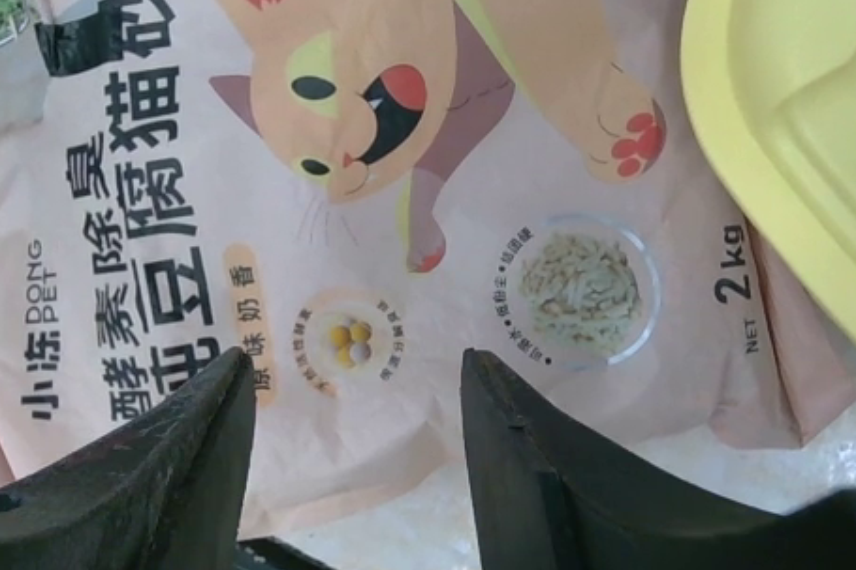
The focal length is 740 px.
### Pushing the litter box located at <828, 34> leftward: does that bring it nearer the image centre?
yes

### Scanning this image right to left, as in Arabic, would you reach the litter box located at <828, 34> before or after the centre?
before

